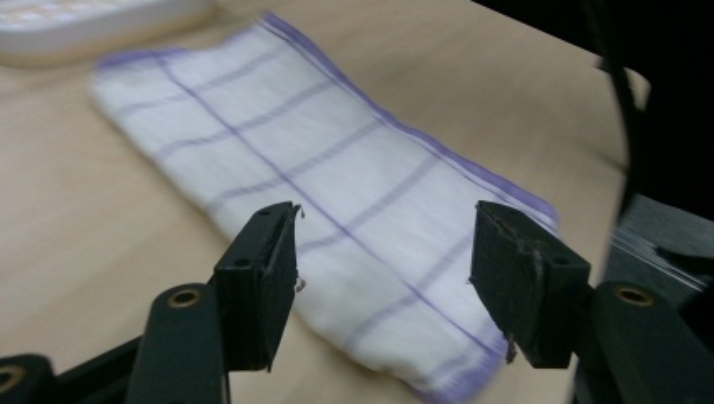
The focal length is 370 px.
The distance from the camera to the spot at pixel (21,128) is 19.4 cm.
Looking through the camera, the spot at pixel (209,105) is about 23.5 cm away.
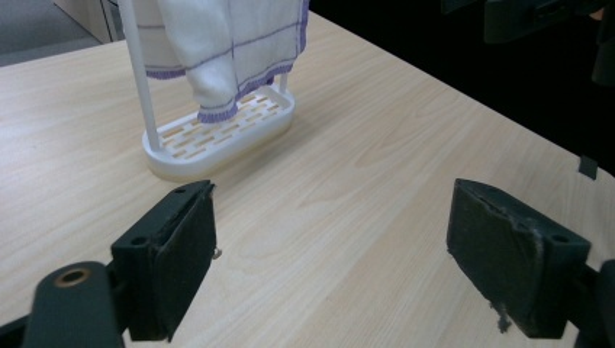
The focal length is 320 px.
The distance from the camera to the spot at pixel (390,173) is 34.2 cm.
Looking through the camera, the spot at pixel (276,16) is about 24.7 cm away.
